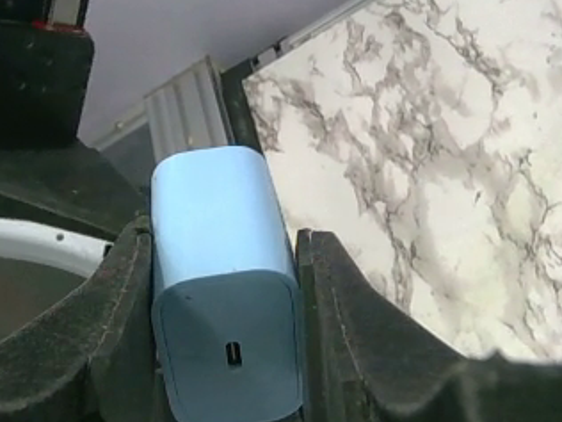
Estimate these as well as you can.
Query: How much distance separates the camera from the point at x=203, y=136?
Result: 0.757 m.
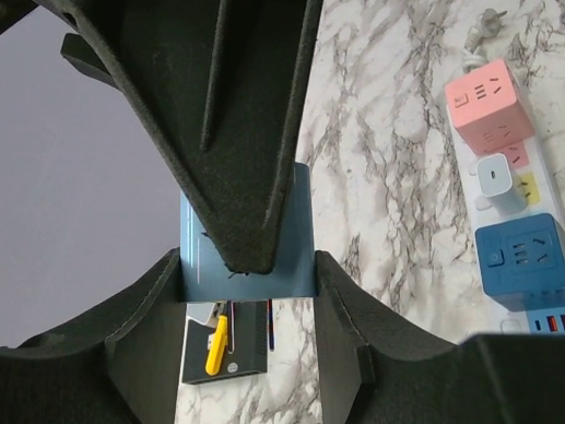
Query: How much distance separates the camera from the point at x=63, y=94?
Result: 0.628 m.
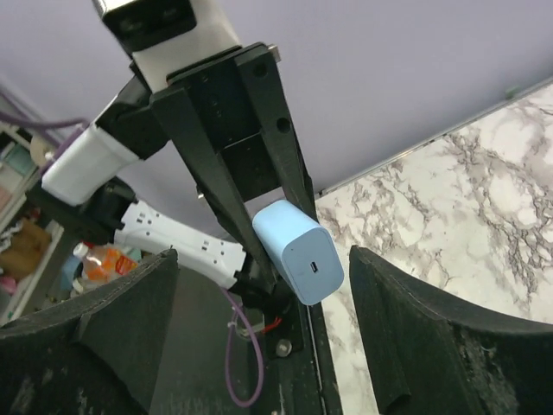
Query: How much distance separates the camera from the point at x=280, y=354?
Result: 0.574 m.
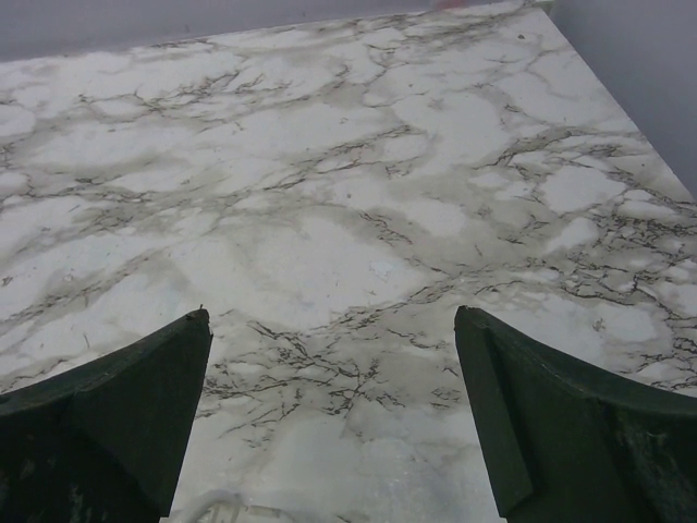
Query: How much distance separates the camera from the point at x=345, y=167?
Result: 0.318 m.
